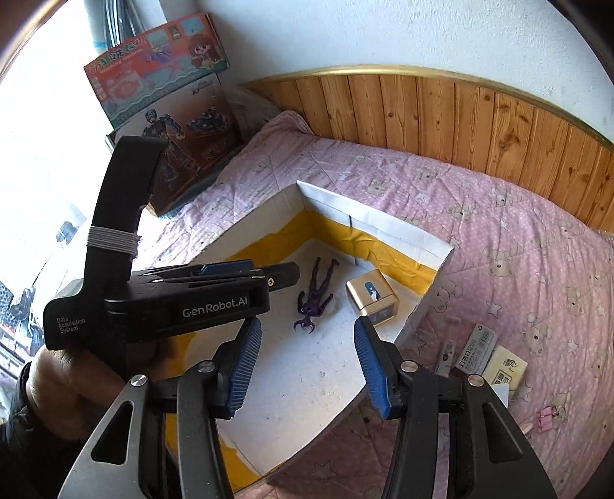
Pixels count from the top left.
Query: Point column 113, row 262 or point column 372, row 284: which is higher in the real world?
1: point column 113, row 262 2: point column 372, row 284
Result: 1
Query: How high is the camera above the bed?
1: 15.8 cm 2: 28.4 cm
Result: 2
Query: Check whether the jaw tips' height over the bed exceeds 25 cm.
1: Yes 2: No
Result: 2
